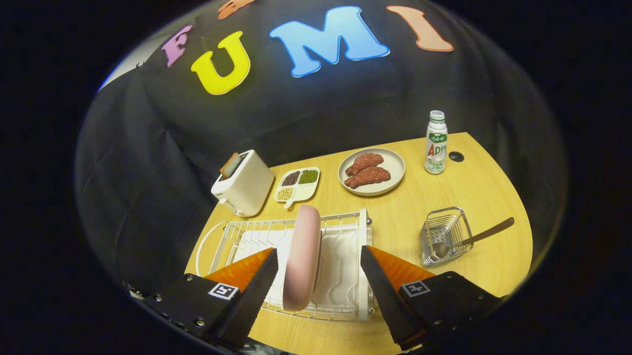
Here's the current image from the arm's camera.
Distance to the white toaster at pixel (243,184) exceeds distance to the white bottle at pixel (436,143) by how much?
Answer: Roughly 17.9 cm
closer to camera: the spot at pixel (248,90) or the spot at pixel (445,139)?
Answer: The spot at pixel (445,139)
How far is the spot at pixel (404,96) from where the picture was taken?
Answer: Roughly 46.0 cm
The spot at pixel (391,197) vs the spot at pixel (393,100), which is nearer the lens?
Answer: The spot at pixel (391,197)
